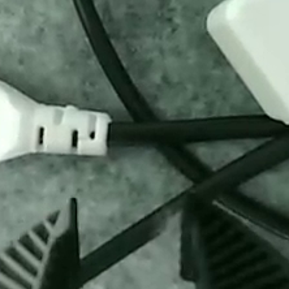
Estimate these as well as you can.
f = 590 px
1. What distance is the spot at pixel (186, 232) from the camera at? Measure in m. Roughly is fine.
0.12 meters
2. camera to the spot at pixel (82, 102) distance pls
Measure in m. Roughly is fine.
0.14 meters
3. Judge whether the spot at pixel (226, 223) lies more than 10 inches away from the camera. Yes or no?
No
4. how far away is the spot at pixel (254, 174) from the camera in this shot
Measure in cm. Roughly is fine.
14 centimeters
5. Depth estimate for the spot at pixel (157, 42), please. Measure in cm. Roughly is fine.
13 centimeters
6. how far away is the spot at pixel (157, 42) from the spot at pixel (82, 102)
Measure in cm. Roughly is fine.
2 centimeters
